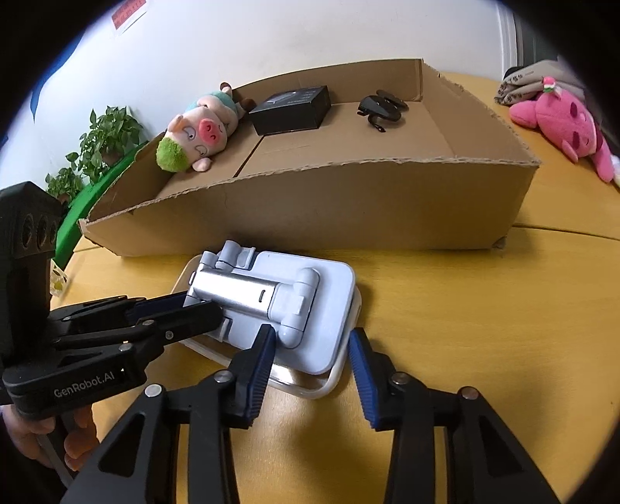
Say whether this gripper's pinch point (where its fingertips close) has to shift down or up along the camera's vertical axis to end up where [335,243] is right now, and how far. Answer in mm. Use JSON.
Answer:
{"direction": "up", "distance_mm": 53}

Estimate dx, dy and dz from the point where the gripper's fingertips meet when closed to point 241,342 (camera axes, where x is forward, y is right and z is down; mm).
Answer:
(1, -41, 7)

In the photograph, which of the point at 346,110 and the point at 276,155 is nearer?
the point at 276,155

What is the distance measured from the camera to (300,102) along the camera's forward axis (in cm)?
26.8

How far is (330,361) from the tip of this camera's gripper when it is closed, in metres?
0.02

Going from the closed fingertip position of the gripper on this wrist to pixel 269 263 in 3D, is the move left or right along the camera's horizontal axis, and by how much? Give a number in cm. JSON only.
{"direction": "left", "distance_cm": 2.7}

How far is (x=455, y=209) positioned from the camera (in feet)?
0.35

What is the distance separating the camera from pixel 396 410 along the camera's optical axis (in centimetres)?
6.4

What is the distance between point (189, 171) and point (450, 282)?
37.9 centimetres

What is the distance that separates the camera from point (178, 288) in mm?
180

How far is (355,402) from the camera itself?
112 millimetres

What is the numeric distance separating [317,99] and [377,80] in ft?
0.40

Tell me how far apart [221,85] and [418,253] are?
44.0 cm

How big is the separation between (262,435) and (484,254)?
0.19m

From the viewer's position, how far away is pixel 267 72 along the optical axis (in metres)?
0.66

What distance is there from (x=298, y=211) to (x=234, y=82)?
37.55 inches

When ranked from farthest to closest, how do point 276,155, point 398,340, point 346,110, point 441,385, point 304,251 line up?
1. point 346,110
2. point 276,155
3. point 304,251
4. point 398,340
5. point 441,385

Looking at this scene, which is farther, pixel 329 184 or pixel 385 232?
pixel 385 232

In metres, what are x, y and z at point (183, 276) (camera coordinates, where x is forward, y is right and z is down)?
(0.185, -0.111, 0.007)

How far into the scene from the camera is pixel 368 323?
13.7 cm

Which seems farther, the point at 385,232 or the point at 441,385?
the point at 385,232

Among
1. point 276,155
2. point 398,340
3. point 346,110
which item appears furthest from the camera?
point 346,110

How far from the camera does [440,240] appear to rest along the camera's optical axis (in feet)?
0.45

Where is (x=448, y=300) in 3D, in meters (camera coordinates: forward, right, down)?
(0.130, 0.086, 0.020)

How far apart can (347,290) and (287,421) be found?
0.266ft

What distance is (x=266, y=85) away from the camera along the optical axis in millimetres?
333

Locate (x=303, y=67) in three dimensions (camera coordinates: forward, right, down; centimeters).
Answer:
(63.4, -2.9, -72.1)
